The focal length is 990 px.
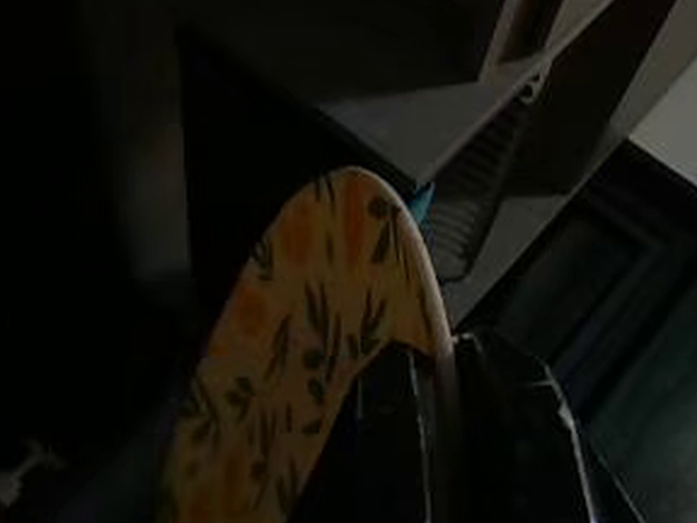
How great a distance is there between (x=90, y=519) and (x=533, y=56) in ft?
2.036

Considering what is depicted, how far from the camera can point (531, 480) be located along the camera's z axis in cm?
7.8

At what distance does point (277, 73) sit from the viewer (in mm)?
659

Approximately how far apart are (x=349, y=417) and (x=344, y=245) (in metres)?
0.069

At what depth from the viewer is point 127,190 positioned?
2.990ft

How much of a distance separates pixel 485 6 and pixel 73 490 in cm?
61.1

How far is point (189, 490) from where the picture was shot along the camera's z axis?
8.09 inches

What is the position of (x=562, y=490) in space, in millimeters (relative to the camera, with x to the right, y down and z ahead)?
(17, 18, 77)

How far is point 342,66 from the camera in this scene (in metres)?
0.662

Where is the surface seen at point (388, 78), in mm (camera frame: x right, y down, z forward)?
(28, -125, 659)

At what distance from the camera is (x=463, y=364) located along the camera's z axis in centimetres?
10.0

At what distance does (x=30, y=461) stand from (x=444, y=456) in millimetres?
904

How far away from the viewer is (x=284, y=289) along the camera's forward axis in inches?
7.17

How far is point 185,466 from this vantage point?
21.1 cm

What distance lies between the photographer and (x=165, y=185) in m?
0.916

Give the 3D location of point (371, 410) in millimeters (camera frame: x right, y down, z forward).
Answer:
(2, 13, 90)
